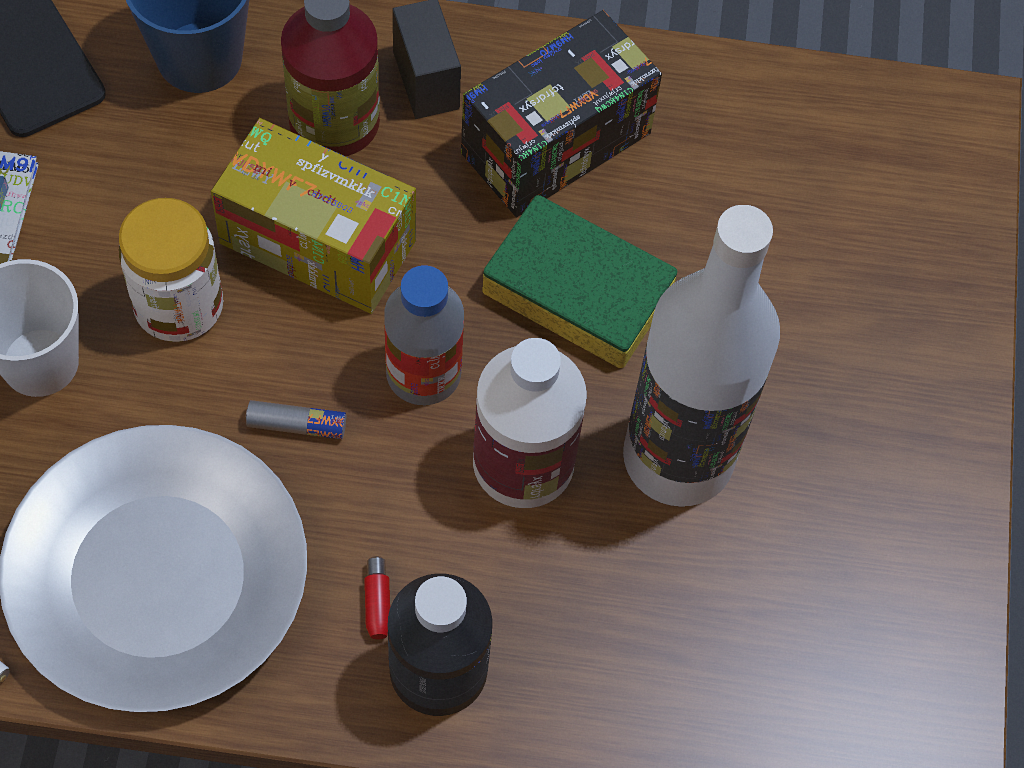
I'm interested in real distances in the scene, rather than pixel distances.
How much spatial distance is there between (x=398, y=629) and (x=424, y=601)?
0.035 meters

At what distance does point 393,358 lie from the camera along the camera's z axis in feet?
4.310

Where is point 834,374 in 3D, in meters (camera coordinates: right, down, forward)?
(0.223, -0.007, 1.381)

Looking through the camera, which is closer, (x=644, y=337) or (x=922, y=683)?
(x=922, y=683)

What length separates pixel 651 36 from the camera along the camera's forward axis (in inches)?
59.04

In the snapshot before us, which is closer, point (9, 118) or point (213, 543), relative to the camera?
point (213, 543)

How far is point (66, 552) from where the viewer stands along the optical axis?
129.3cm

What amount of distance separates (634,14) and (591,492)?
1097mm

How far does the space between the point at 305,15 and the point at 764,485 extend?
0.441 m

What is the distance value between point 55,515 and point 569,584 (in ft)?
1.107

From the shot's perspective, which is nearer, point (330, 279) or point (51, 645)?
point (51, 645)

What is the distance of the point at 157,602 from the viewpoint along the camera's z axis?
1.283 meters

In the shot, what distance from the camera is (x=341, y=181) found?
4.422 ft

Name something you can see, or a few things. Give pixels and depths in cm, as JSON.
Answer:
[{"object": "plate", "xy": [153, 568], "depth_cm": 129.3}, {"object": "battery", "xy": [296, 419], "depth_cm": 132.9}]

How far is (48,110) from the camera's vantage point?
56.61 inches

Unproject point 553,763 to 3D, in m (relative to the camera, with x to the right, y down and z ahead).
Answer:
(0.026, 0.238, 1.252)

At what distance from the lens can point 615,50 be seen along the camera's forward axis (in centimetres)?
139.8

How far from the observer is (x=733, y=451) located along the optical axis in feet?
4.186
